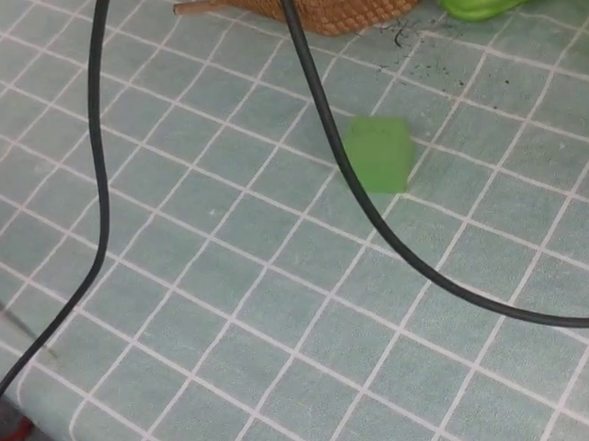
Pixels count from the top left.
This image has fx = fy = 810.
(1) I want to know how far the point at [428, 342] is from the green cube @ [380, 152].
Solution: Between the point at [428, 342] and the green cube @ [380, 152], the distance is 11.7 cm.
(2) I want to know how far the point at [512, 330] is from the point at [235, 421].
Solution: Between the point at [512, 330] and the point at [235, 421], the distance is 16.1 cm.
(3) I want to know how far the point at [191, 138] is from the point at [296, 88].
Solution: Between the point at [191, 138] and the point at [296, 88], the distance is 8.1 cm.
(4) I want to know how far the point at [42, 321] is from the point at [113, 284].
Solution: Between the point at [42, 321] and the point at [113, 284], the distance is 5.0 cm.
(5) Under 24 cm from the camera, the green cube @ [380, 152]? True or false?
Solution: false
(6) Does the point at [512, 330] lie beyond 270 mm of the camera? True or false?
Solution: true
